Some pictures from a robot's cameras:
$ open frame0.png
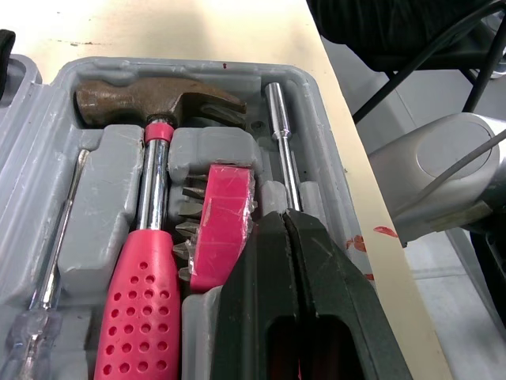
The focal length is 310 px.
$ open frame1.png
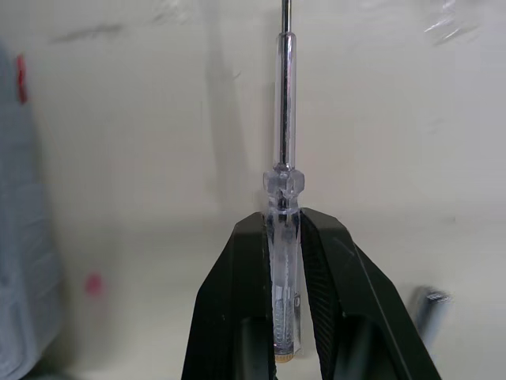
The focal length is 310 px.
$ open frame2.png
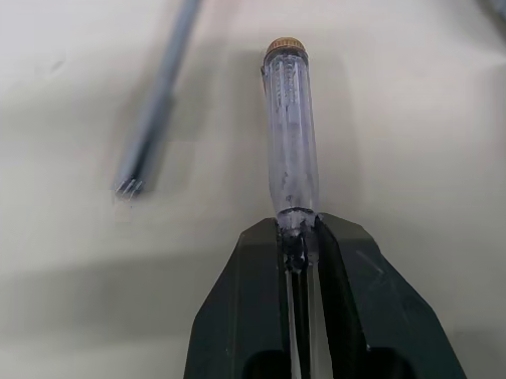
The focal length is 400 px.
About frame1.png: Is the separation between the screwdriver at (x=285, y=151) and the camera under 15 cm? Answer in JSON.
{"value": true}
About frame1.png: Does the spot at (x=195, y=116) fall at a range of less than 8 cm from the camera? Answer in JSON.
{"value": false}
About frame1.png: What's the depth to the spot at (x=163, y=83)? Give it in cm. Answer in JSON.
{"value_cm": 10.3}
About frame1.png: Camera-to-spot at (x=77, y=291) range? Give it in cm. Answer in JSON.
{"value_cm": 11.3}
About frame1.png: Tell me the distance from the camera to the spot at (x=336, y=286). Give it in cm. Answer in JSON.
{"value_cm": 6.4}
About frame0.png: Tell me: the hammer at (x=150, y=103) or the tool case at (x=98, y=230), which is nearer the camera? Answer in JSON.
{"value": "tool case"}
